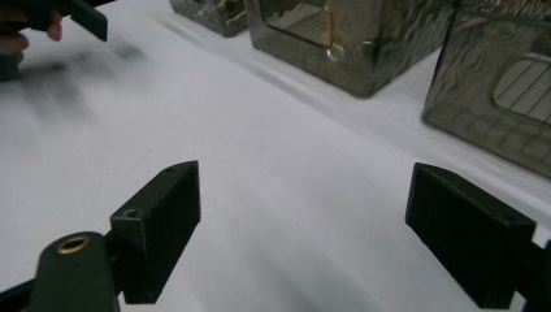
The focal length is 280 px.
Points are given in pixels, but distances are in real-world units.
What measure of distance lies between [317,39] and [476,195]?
0.181 meters

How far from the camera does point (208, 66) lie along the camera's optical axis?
287mm

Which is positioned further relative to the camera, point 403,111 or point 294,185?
point 403,111

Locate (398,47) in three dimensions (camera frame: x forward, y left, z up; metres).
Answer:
(0.208, -0.091, 0.080)

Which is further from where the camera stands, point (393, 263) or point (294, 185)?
point (294, 185)

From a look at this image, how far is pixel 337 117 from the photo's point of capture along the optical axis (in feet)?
0.685

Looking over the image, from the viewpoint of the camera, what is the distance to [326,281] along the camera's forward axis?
0.132 m

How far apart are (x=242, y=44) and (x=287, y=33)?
83 millimetres

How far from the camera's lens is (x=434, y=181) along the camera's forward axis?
83 mm

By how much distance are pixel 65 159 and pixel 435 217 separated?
9.78 inches

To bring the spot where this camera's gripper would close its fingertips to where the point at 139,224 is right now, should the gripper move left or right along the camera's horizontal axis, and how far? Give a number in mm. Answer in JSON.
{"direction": "left", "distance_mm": 39}

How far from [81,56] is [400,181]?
38.5cm

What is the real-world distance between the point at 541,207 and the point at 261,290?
0.149 metres

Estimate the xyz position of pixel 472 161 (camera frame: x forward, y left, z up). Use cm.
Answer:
(16.9, -11.9, -0.4)

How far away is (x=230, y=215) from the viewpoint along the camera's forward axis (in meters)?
0.163

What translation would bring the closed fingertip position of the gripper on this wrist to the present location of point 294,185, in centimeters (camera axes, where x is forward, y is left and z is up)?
(6.0, -0.3, -1.1)

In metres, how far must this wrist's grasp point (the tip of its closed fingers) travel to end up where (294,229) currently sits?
0.052

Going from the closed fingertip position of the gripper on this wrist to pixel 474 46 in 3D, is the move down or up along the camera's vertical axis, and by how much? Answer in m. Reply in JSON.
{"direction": "up", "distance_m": 0.063}

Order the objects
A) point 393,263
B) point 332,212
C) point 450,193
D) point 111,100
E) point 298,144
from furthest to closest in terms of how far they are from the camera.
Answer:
1. point 111,100
2. point 298,144
3. point 332,212
4. point 393,263
5. point 450,193

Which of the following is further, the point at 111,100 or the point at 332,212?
the point at 111,100

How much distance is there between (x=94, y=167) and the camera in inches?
8.11

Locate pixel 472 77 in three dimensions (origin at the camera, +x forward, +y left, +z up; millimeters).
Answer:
(153, -108, 43)

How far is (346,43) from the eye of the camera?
19.9 cm

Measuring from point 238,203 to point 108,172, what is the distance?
0.104 metres

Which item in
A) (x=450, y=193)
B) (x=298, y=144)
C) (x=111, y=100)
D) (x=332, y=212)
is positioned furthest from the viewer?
(x=111, y=100)

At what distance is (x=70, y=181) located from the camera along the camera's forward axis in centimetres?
19.9

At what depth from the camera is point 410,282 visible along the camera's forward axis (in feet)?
0.417
